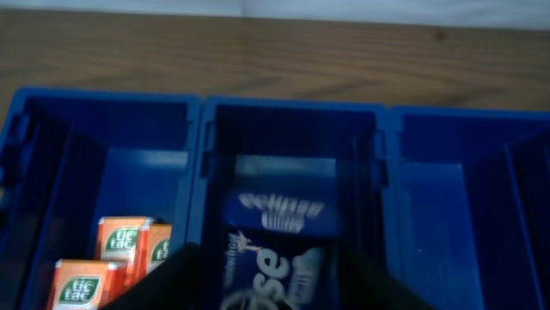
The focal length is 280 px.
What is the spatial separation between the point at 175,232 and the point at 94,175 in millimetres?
109

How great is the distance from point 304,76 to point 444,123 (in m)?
0.127

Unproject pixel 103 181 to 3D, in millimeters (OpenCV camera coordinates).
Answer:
(-127, 17, 209)

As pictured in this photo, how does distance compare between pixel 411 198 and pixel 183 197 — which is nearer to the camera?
pixel 183 197

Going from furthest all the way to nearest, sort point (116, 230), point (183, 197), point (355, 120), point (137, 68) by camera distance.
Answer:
1. point (137, 68)
2. point (116, 230)
3. point (355, 120)
4. point (183, 197)

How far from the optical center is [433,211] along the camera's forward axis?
8.43 inches

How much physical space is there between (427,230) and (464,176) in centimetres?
5.3

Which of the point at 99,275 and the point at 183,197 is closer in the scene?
the point at 183,197

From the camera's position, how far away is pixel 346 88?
25.0 cm

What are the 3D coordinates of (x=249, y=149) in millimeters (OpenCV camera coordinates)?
(-18, -6, 209)

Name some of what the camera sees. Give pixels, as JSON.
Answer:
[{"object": "blue mint packet", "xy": [268, 257]}]

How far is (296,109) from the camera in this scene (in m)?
0.155

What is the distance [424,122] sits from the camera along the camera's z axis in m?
0.162

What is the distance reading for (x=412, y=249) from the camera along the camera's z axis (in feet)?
0.425

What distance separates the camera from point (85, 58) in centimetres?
25.3

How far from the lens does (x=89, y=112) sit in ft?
0.537

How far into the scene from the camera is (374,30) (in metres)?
0.270

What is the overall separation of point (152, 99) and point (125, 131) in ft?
0.172
